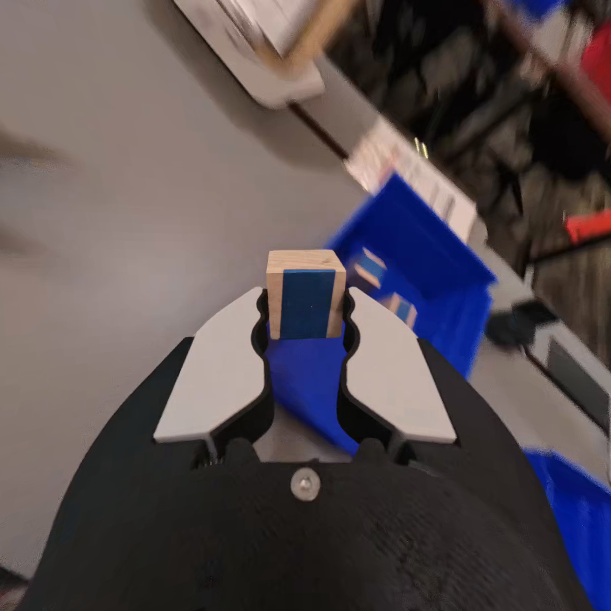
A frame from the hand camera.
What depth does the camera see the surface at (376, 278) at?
34.4 cm
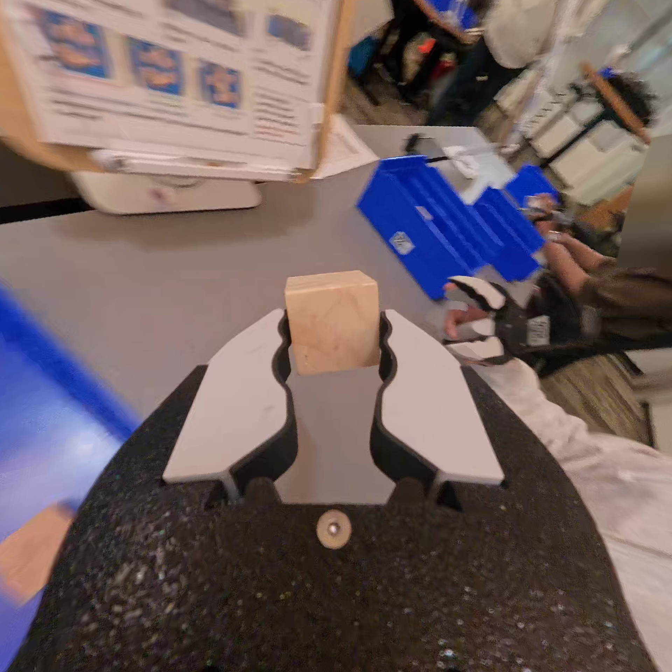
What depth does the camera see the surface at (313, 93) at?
35.2 cm
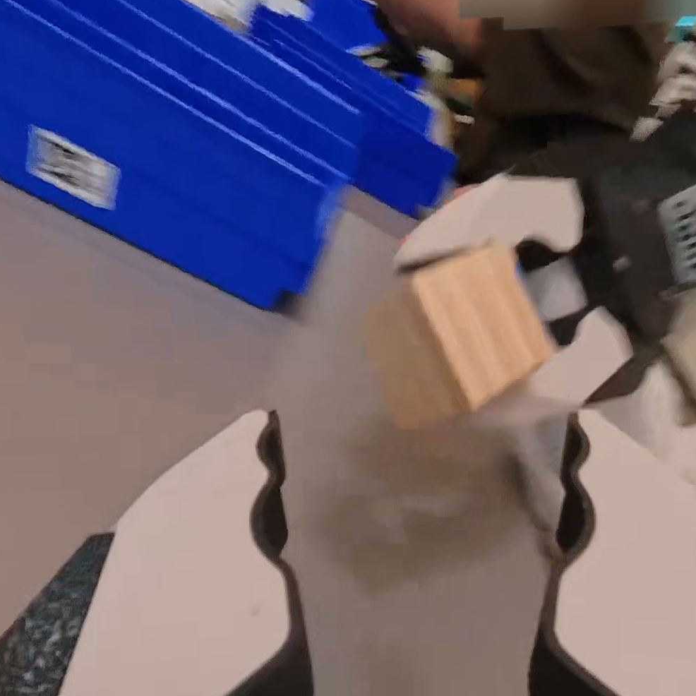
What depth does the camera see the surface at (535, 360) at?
16.6 cm
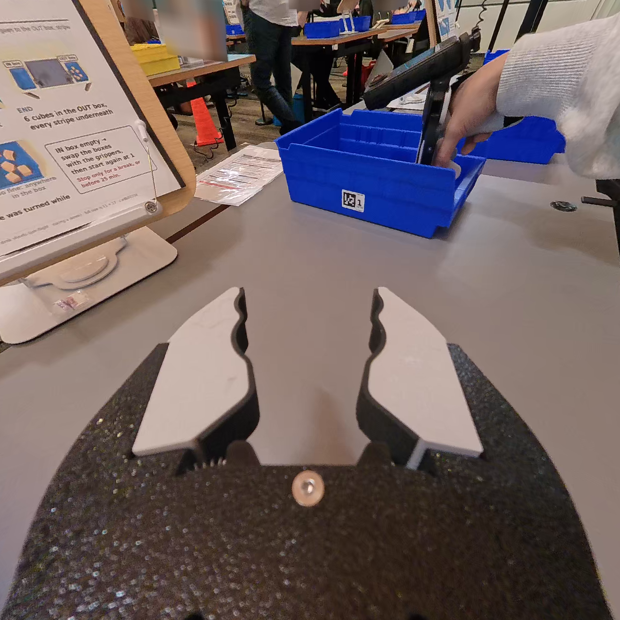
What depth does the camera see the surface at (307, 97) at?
284.0 cm
